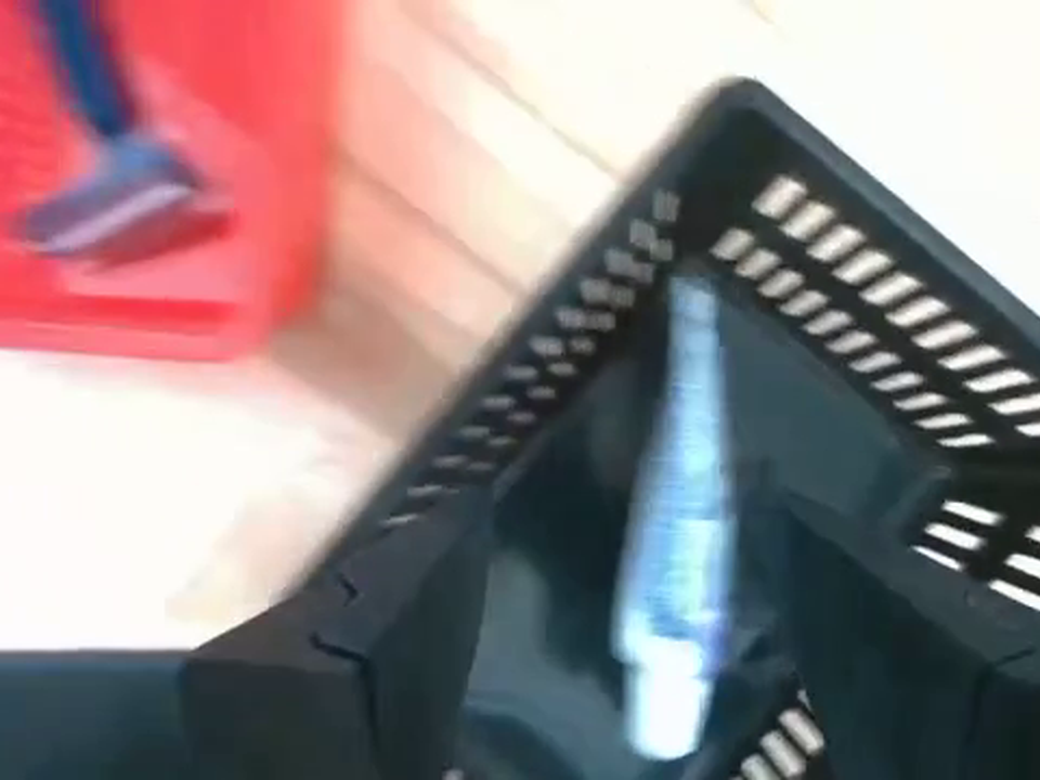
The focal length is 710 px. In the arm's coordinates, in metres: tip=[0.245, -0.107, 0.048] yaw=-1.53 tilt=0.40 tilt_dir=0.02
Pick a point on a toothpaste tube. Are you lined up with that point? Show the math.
Toothpaste tube: at (679, 551)
Spot straight below the gripper: (617, 483)
Offset right in the image ≈ 0.011 m
Offset up in the image ≈ -0.011 m
Image right, in the arm's axes = (cos(yaw), sin(yaw)) = (cos(-1.53), sin(-1.53)) = (0.041, -0.999)
Image up, in the arm's axes = (-sin(yaw), cos(yaw)) = (0.999, 0.041)
Move = offset right · image right + offset up · image up = 0.011 · (0.041, -0.999) + (-0.011) · (0.999, 0.041) = (-0.011, -0.011) m
Goal = tip + move = (0.245, -0.107) + (-0.011, -0.011) = (0.234, -0.118) m
Length of the move = √((-0.011)² + (-0.011)²) = 0.016 m
Lined up (within 0.02 m)? 0.016 < 0.02, so yes
